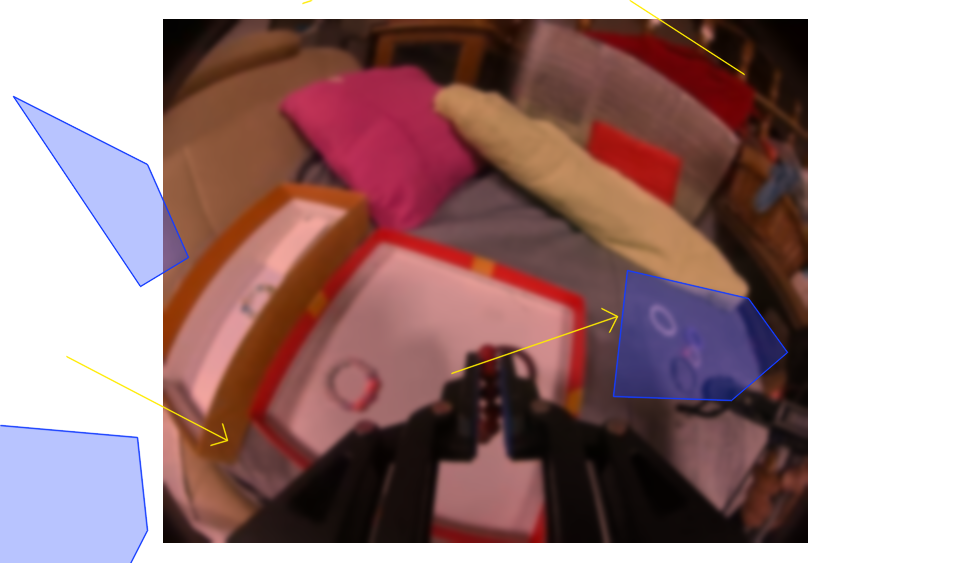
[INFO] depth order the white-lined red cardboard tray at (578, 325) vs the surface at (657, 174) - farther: The surface at (657, 174)
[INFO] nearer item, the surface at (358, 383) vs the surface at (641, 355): The surface at (358, 383)
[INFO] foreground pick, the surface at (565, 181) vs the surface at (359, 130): The surface at (359, 130)
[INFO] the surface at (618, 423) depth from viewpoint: 6.6cm
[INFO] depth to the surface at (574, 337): 25.5cm
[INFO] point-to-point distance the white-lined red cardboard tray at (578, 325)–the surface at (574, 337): 1.3cm
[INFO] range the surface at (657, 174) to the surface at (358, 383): 106.9cm
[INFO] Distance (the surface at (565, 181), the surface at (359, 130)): 34.9cm
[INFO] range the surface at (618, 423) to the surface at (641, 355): 28.3cm
